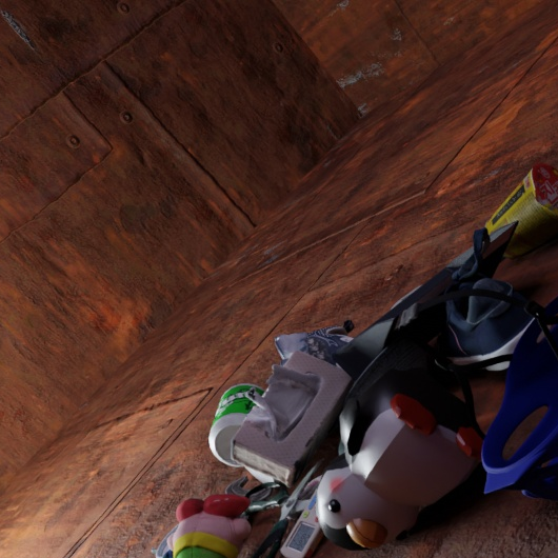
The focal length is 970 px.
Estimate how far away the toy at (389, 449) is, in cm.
95.8
